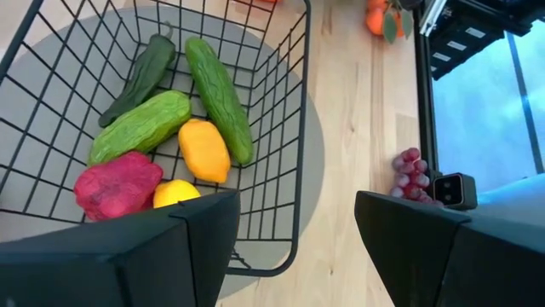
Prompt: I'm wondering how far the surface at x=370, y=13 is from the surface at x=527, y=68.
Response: A string stretched from the surface at x=527, y=68 to the surface at x=370, y=13 would measure 217.8 centimeters.

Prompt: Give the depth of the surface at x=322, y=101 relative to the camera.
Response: The camera is separated from the surface at x=322, y=101 by 41.1 centimeters.

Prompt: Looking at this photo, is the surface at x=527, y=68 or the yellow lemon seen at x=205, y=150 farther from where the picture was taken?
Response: Between the surface at x=527, y=68 and the yellow lemon seen at x=205, y=150, the one lying at greater depth is the surface at x=527, y=68.

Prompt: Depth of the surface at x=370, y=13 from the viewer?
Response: The estimated depth of the surface at x=370, y=13 from the camera is 47.6 centimeters.

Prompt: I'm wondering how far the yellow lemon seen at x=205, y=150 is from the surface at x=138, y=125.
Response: The distance of the surface at x=138, y=125 from the yellow lemon seen at x=205, y=150 is about 7.2 centimeters.

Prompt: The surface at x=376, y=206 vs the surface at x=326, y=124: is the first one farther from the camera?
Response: no

